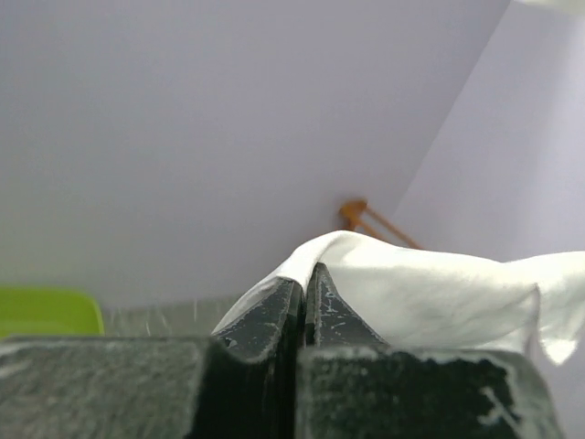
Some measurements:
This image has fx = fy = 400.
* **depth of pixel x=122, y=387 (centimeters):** 3
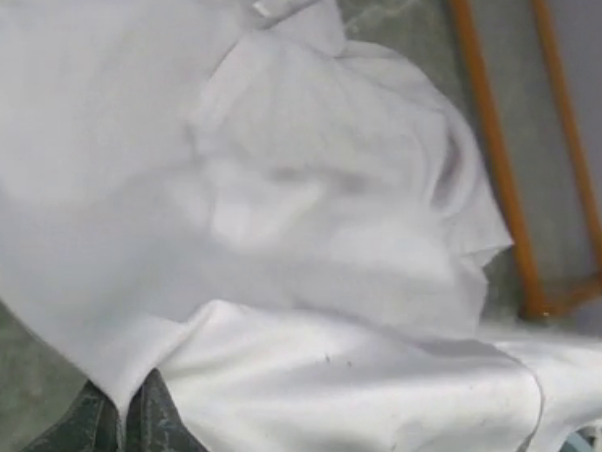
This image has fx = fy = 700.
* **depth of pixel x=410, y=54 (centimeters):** 72
